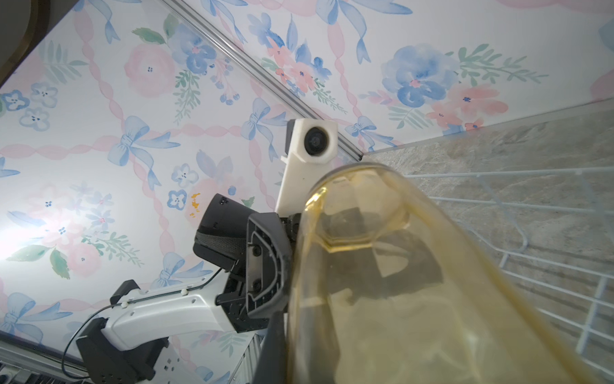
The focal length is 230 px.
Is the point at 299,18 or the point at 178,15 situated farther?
the point at 178,15

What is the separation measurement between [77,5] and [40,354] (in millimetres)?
919

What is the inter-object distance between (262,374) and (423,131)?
2.139 ft

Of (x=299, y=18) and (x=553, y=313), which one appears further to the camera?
(x=299, y=18)

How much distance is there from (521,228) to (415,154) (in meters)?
0.306

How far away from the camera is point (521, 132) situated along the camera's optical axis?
0.400 m

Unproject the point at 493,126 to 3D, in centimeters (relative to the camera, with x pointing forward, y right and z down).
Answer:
(45.6, 35.1, -11.6)

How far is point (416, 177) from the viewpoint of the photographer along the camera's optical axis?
55.0 centimetres

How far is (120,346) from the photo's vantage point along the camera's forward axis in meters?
0.309

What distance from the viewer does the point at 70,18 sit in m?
0.596

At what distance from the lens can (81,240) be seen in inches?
24.02

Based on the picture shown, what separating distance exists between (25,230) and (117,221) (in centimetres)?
21.3

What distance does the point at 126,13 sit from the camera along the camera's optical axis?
648 mm

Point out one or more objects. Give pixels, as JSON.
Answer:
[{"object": "yellow tumbler", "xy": [425, 326]}]

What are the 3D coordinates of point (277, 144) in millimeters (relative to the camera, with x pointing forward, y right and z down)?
(814, -109, -159)

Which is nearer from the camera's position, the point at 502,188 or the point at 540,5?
the point at 540,5

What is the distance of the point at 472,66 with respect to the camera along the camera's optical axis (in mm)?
406

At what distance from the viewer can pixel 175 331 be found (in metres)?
0.301
